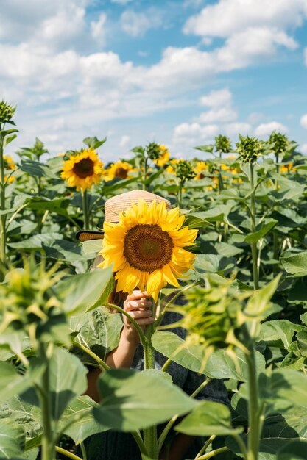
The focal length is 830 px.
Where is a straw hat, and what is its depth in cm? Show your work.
Pixel: (118, 207)
Endpoints: (76, 236), (154, 193)
Apparent size = sqrt((154 - 76)**2 + (236 - 193)**2) = 89 px
True size ~ 26.8 cm
Distance = focal length * true size / apparent size = 830 * 26.8 / 89 = 249.9 cm
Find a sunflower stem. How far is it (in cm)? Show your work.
Pixel: (150, 364)
Endpoints: (153, 306), (153, 458)
Apparent size = 458 - 306 = 152 px
True size ~ 34.9 cm
Distance = focal length * true size / apparent size = 830 * 34.9 / 152 = 190.6 cm
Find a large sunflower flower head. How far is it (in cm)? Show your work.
Pixel: (148, 247)
Endpoints: (120, 290), (174, 208)
Apparent size = sqrt((174 - 120)**2 + (290 - 208)**2) = 98 px
True size ~ 24.2 cm
Distance = focal length * true size / apparent size = 830 * 24.2 / 98 = 205.0 cm
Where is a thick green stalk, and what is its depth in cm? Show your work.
Pixel: (253, 403)
Endpoints: (246, 328), (255, 459)
Apparent size = sqrt((255 - 246)**2 + (459 - 328)**2) = 131 px
True size ~ 21.5 cm
Distance = focal length * true size / apparent size = 830 * 21.5 / 131 = 136.2 cm
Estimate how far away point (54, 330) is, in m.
1.245
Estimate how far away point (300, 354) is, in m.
2.239
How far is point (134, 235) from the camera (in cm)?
203.4
